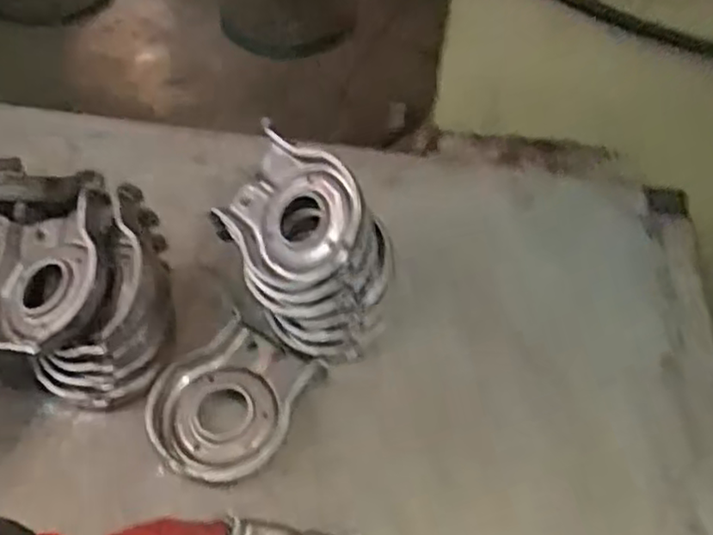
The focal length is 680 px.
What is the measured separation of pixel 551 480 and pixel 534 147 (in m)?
0.382

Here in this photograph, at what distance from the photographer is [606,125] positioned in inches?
30.17

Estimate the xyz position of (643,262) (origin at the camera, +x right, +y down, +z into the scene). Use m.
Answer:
(0.257, -0.004, 0.608)

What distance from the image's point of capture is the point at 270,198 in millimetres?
532

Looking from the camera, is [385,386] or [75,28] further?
[75,28]

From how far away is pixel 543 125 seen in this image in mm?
789

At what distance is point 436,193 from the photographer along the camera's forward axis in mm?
686

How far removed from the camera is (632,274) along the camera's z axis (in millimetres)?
600

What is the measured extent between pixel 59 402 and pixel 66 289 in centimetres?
9.2

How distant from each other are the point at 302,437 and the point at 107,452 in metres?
0.142

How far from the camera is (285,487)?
494 millimetres

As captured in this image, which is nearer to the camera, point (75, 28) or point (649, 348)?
point (649, 348)

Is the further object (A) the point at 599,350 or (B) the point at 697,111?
(B) the point at 697,111

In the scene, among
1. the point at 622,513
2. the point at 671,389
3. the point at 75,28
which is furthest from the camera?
the point at 75,28

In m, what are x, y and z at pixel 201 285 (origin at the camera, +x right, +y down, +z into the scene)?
(-0.135, 0.015, 0.592)

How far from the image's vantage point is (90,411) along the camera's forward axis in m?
0.516

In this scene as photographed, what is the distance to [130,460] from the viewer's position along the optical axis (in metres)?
0.487

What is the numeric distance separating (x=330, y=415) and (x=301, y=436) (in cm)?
2.9

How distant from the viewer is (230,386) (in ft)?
1.728

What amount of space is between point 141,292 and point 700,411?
0.433 metres

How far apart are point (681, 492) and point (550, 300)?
0.588 ft

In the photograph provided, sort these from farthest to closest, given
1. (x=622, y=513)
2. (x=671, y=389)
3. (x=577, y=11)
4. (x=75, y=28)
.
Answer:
(x=75, y=28) > (x=577, y=11) > (x=671, y=389) > (x=622, y=513)

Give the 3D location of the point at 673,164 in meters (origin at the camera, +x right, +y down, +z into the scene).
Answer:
(0.359, -0.116, 0.768)
